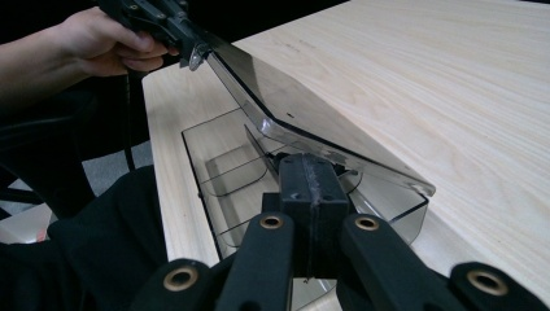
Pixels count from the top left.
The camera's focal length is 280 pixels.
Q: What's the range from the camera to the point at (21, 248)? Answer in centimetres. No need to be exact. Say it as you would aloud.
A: Thirty-one centimetres.
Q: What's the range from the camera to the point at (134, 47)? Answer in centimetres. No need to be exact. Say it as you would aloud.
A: Twenty-seven centimetres.
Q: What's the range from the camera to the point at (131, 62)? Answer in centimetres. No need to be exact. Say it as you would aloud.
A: Thirty-one centimetres.
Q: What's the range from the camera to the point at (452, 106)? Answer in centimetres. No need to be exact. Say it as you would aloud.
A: Twenty-nine centimetres.
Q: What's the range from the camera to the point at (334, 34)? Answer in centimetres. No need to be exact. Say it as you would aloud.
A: Fifty centimetres.
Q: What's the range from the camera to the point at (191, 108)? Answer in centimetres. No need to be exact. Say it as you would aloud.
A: Forty centimetres.
